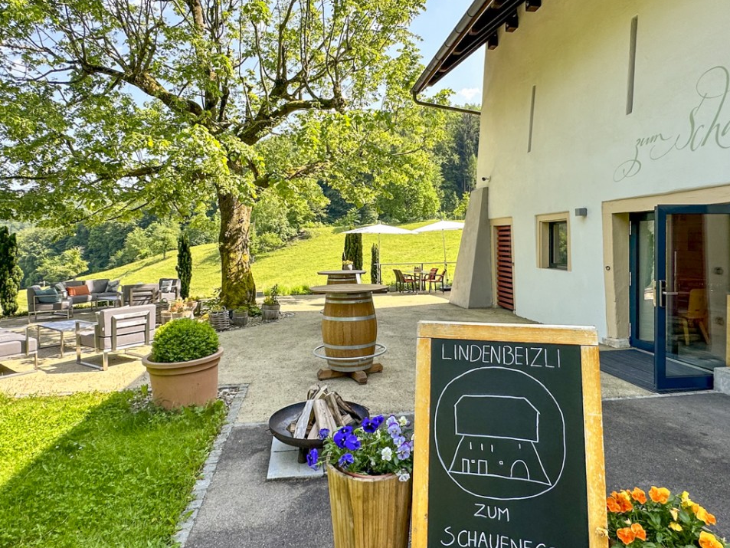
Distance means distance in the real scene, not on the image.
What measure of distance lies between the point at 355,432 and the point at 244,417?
2755mm

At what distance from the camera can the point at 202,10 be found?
29.6 ft

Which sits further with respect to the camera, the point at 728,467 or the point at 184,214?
the point at 184,214

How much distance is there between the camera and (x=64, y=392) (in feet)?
17.8

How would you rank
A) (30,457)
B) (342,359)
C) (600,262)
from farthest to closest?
1. (600,262)
2. (342,359)
3. (30,457)

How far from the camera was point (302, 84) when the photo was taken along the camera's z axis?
10118mm

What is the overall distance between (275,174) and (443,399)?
9.15 meters

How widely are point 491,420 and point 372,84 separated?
33.1ft

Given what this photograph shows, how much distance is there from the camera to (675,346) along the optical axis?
16.9ft

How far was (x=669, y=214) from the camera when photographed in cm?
493

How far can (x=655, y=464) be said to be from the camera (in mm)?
3216

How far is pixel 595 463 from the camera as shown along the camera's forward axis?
5.23ft

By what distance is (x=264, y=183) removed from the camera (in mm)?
10333

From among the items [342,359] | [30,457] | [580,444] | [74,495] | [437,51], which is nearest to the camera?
[580,444]

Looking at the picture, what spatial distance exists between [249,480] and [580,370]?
2.53 meters

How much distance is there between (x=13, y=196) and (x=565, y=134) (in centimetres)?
1031

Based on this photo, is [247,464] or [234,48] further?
[234,48]

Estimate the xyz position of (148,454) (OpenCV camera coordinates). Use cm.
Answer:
(-172, 142, 355)

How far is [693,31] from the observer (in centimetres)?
488

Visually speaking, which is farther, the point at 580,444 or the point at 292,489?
the point at 292,489

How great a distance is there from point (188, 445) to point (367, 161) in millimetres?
8639

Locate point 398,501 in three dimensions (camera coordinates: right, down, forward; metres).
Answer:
(0.13, 0.89, 1.77)

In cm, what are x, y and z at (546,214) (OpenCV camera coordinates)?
(341, -115, 814)
